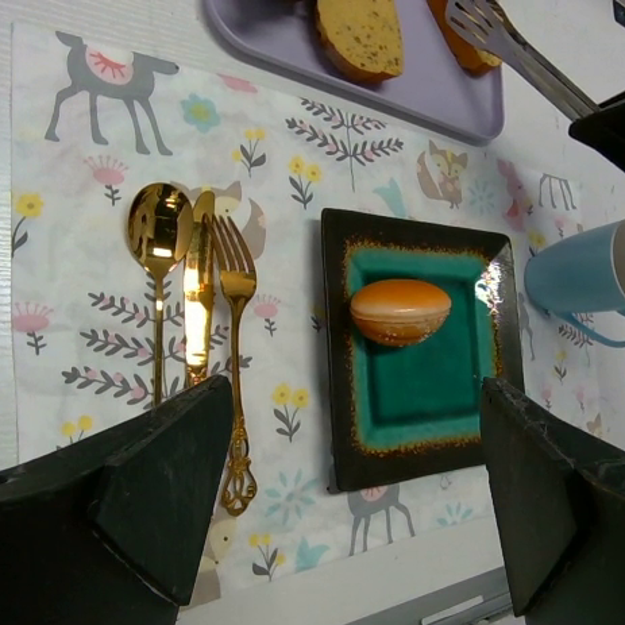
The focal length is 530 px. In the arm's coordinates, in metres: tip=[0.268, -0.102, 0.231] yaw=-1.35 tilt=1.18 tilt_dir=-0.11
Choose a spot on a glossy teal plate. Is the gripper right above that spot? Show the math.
Glossy teal plate: pixel (405, 404)
Spot straight below the gripper: (146, 407)
Offset right in the image ≈ 0.195 m
Offset up in the image ≈ 0.007 m
Image right, in the arm's axes = (cos(yaw), sin(yaw)) = (cos(-1.35), sin(-1.35)) = (0.219, -0.976)
Image up, in the arm's axes = (-sin(yaw), cos(yaw)) = (0.976, 0.219)
Move = offset right × image right + offset up × image up = 0.195 × (0.219, -0.976) + 0.007 × (0.976, 0.219) = (0.050, -0.189) m
Target = tip + move = (0.268, -0.102) + (0.050, -0.189) = (0.318, -0.291) m
Length of the move = √(0.050² + (-0.189)²) = 0.196 m
Lined up (within 0.02 m)? 0.196 ≥ 0.02, so no
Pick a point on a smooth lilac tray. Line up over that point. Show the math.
Smooth lilac tray: pixel (451, 101)
Spot straight below the gripper: (146, 407)
Offset right in the image ≈ 0.252 m
Offset up in the image ≈ 0.297 m
Image right, in the arm's axes = (cos(yaw), sin(yaw)) = (cos(-1.35), sin(-1.35)) = (0.219, -0.976)
Image up, in the arm's axes = (-sin(yaw), cos(yaw)) = (0.976, 0.219)
Move = offset right × image right + offset up × image up = 0.252 × (0.219, -0.976) + 0.297 × (0.976, 0.219) = (0.345, -0.181) m
Target = tip + move = (0.268, -0.102) + (0.345, -0.181) = (0.613, -0.283) m
Length of the move = √(0.345² + (-0.181)²) = 0.390 m
Already lined up (within 0.02 m)? 0.390 ≥ 0.02, so no
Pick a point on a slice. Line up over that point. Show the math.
Slice: pixel (361, 33)
Spot straight below the gripper: (146, 407)
Offset right in the image ≈ 0.129 m
Offset up in the image ≈ 0.296 m
Image right, in the arm's axes = (cos(yaw), sin(yaw)) = (cos(-1.35), sin(-1.35)) = (0.219, -0.976)
Image up, in the arm's axes = (-sin(yaw), cos(yaw)) = (0.976, 0.219)
Move = offset right × image right + offset up × image up = 0.129 × (0.219, -0.976) + 0.296 × (0.976, 0.219) = (0.317, -0.061) m
Target = tip + move = (0.268, -0.102) + (0.317, -0.061) = (0.585, -0.163) m
Length of the move = √(0.317² + (-0.061)²) = 0.323 m
Already lined up (within 0.02 m)? 0.323 ≥ 0.02, so no
